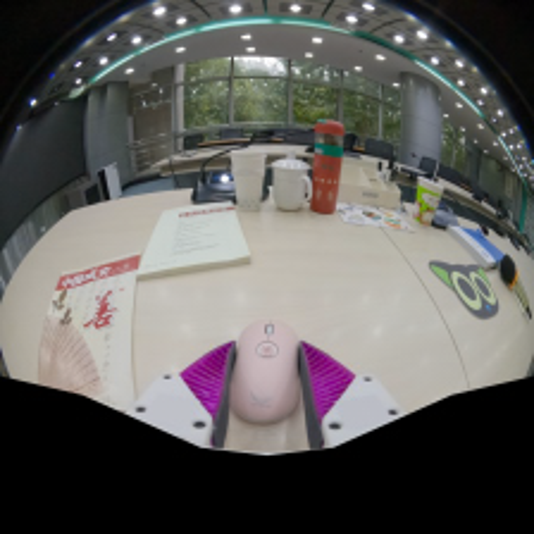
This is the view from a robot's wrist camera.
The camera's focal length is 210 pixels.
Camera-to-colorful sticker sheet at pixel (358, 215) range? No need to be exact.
Around 48 centimetres.

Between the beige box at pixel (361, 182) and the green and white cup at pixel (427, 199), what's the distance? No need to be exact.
About 22 centimetres, straight-line.

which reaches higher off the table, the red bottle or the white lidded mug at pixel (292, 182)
It's the red bottle.

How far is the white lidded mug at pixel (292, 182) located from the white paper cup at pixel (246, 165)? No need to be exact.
My estimate is 10 centimetres.

